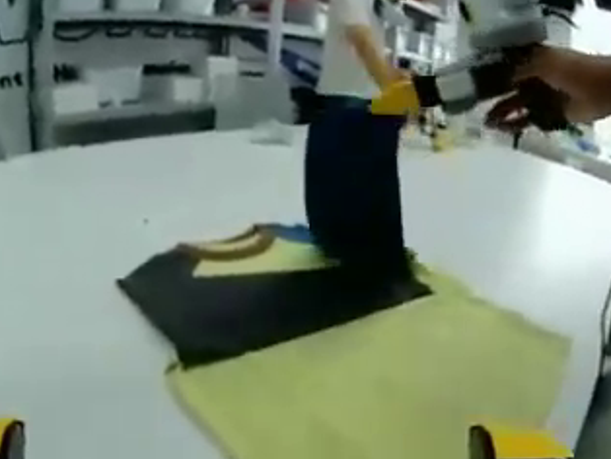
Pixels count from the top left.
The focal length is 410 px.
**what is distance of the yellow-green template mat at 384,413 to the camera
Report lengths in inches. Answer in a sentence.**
In camera coordinates, the yellow-green template mat at 384,413 has a depth of 11.5 in.

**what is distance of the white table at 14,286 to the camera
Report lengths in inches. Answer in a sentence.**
In camera coordinates, the white table at 14,286 has a depth of 14.7 in.

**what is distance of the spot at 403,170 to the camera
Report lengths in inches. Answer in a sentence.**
In camera coordinates, the spot at 403,170 has a depth of 41.6 in.

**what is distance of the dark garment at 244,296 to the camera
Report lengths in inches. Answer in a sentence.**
In camera coordinates, the dark garment at 244,296 has a depth of 16.5 in.

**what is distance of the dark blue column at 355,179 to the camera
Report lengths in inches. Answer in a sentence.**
In camera coordinates, the dark blue column at 355,179 has a depth of 15.6 in.

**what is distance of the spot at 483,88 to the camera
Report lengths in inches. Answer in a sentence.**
In camera coordinates, the spot at 483,88 has a depth of 12.6 in.

